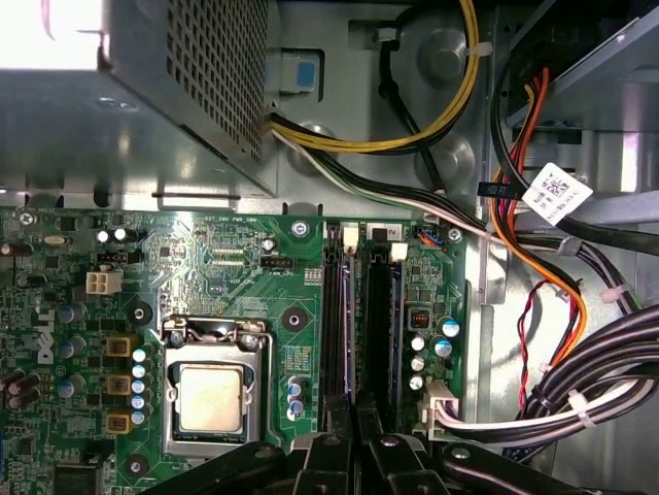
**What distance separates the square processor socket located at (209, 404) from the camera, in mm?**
approx. 190 mm

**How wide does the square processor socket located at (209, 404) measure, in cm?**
approx. 3.0 cm

